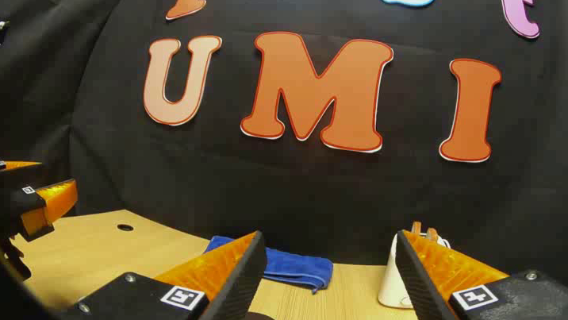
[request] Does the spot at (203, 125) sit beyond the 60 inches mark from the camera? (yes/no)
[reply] No
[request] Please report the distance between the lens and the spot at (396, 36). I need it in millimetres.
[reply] 527 millimetres
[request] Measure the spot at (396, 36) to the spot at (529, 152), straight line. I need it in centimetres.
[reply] 52.7 centimetres
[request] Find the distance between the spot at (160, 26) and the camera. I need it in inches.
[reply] 27.7 inches
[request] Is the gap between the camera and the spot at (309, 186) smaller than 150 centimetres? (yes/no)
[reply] Yes
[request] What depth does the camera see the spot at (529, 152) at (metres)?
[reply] 0.448 metres
